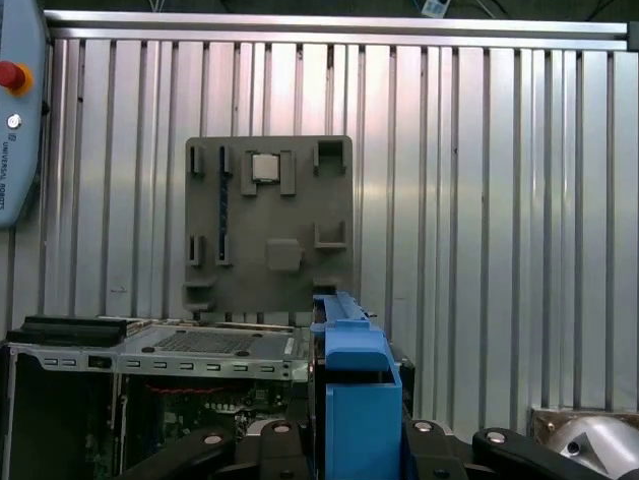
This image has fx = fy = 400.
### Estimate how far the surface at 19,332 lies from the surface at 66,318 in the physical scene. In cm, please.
roughly 3.6 cm

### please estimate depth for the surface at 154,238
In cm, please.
roughly 50.6 cm

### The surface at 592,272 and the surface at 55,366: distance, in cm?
roughly 59.5 cm

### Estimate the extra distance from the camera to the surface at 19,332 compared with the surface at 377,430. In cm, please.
roughly 23.5 cm

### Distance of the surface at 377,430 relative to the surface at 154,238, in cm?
roughly 45.7 cm

